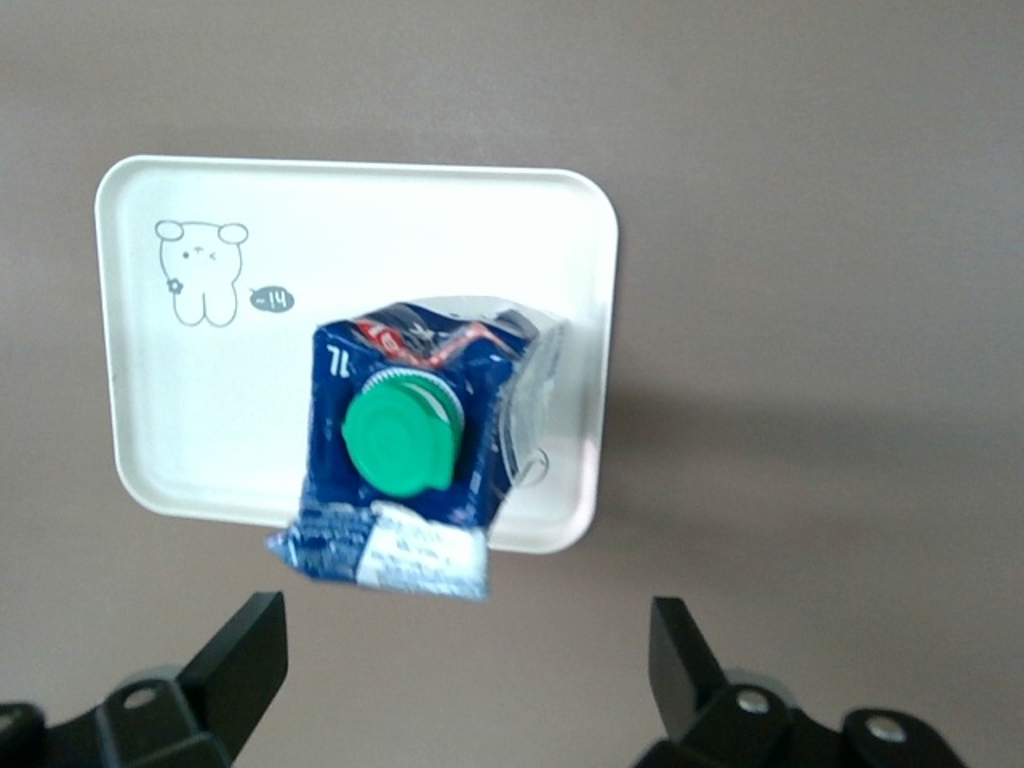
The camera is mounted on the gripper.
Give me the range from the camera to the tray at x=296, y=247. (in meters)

The tray at x=296, y=247 sits about 0.362 m away.

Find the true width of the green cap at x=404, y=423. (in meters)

I'd estimate 0.030 m.

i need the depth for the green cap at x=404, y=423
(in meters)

I'd say 0.153 m.

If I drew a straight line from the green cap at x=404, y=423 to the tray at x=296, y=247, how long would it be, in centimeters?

Looks like 24.9 cm.

